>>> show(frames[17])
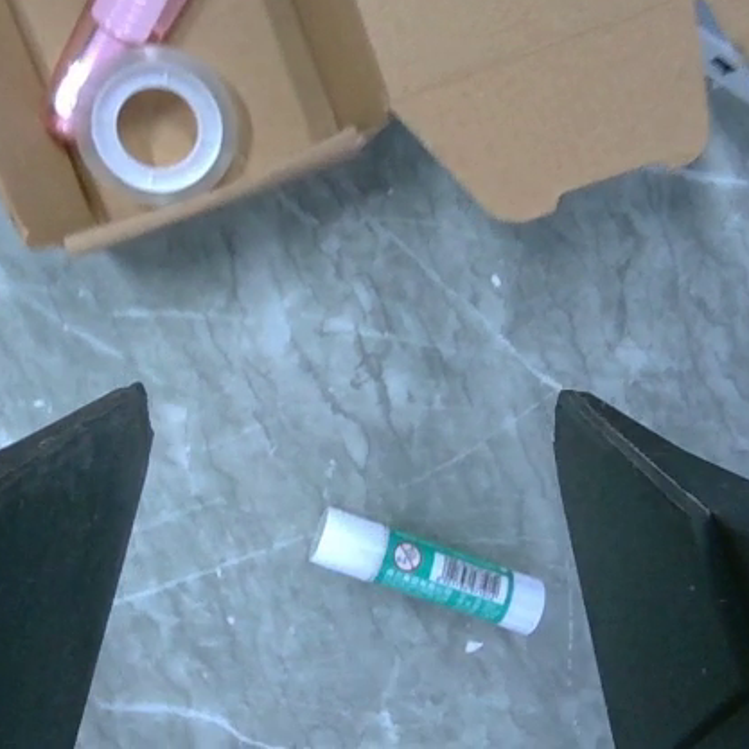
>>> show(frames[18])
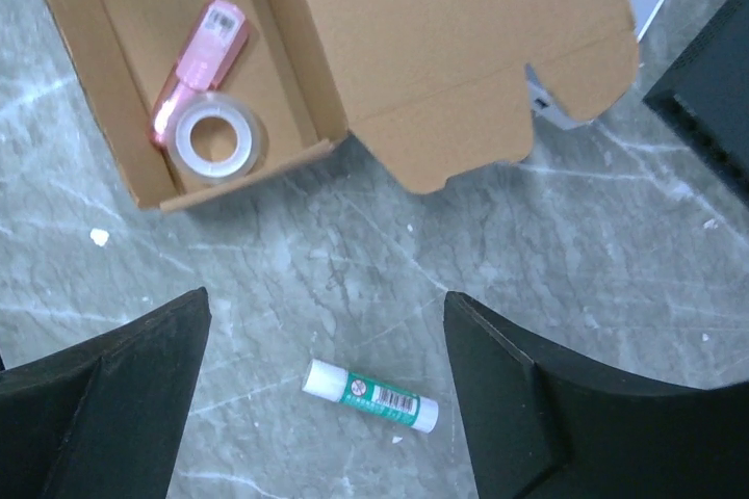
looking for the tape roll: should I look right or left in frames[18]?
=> left
